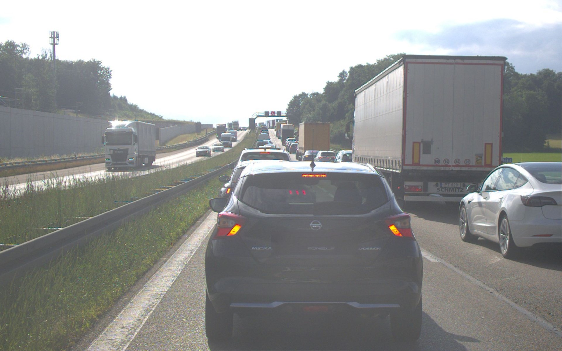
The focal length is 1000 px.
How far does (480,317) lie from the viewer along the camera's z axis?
32.1ft

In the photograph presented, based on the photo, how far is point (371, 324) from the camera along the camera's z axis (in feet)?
24.8

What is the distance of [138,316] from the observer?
9473mm

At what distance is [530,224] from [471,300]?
3.81 meters

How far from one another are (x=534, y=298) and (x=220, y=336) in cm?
457

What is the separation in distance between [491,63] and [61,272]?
59.4 feet

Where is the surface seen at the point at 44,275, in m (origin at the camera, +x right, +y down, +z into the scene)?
(-2.24, 0.98, 9.56)

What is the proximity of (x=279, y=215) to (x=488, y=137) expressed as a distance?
18389 mm

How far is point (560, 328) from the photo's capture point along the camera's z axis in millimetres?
9041

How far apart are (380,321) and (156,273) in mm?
5919

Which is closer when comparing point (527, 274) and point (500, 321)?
point (500, 321)

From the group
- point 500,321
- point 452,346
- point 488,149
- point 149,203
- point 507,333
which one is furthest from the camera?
point 488,149

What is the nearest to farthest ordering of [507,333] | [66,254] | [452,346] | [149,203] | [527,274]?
[452,346] < [507,333] < [66,254] < [527,274] < [149,203]

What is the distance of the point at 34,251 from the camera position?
8.86 meters

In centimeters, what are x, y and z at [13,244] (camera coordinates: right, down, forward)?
(-240, 65, 904)

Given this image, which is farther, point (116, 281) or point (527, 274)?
point (527, 274)

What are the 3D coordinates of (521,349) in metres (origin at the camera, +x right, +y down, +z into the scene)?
(1.94, 1.41, 8.04)

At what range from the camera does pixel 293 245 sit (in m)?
7.35

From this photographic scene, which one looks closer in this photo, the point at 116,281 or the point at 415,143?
the point at 116,281

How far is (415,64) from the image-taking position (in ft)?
80.7

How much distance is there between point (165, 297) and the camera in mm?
10674

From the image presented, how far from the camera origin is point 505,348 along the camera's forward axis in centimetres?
804

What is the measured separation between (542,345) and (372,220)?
75.8 inches
